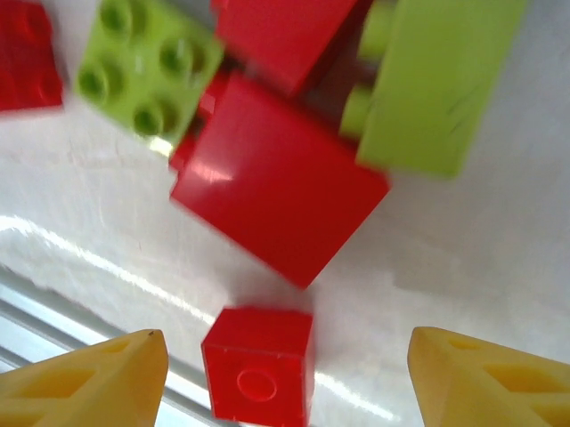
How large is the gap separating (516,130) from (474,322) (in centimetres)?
5.9

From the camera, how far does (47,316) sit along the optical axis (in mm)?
151

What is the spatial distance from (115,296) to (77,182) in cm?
4.7

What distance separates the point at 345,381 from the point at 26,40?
14.9cm

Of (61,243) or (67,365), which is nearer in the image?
(67,365)

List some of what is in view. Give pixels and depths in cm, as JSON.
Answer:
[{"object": "small red brick", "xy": [259, 365], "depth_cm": 10.4}, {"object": "larger red brick", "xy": [276, 181], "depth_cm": 7.5}]

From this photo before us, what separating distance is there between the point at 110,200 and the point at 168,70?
0.06 m

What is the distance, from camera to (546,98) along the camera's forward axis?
8.4 cm

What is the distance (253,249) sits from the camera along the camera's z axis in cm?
8.2

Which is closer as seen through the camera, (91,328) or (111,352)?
(111,352)

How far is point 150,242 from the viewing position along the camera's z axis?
0.12 meters

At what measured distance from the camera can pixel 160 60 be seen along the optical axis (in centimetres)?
8.1

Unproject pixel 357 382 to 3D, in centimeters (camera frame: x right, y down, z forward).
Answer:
(2.8, 6.2, 12.7)

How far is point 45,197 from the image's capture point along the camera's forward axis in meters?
0.13

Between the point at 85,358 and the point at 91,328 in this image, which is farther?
the point at 91,328

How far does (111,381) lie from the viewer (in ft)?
0.22

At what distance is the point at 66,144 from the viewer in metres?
0.12

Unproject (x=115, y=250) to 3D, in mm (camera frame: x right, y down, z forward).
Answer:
(-62, 13, 130)
